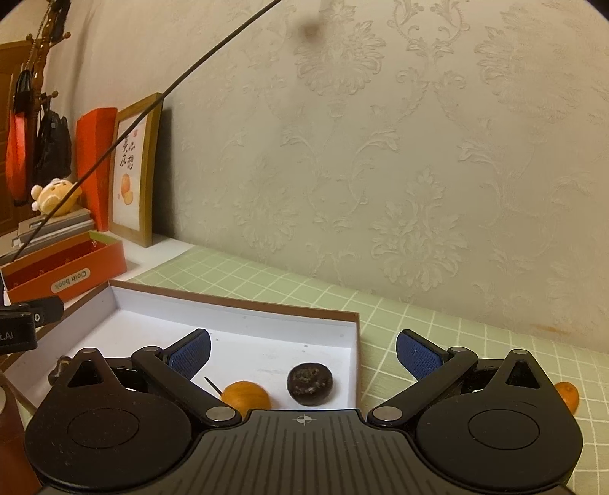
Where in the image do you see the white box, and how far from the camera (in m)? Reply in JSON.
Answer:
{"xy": [236, 318], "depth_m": 0.302}

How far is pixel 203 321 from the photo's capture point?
1.026ft

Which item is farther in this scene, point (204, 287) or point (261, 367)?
point (204, 287)

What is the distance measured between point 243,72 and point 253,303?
1.306ft

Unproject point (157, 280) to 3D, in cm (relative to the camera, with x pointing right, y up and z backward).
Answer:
(-23.7, -2.7, -41.4)

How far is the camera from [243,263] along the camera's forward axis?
18.80 inches

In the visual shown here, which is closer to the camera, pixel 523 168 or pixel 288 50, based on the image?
pixel 523 168

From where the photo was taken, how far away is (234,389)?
19.5cm

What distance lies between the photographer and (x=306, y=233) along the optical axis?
0.456 metres

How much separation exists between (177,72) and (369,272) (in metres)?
0.581

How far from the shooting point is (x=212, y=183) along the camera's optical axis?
1.731 ft

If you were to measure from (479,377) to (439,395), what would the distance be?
26 millimetres

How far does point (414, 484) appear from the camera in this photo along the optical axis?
0.036 meters

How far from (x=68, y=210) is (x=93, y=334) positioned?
2.135 ft

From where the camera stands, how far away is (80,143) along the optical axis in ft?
2.085

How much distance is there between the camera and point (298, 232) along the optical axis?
0.464 m

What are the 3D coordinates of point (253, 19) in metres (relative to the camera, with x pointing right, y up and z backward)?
(-0.068, 0.322, -0.270)

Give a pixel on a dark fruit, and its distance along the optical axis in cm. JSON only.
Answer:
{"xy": [310, 383], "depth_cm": 21.8}

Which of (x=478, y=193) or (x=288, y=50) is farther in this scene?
(x=288, y=50)
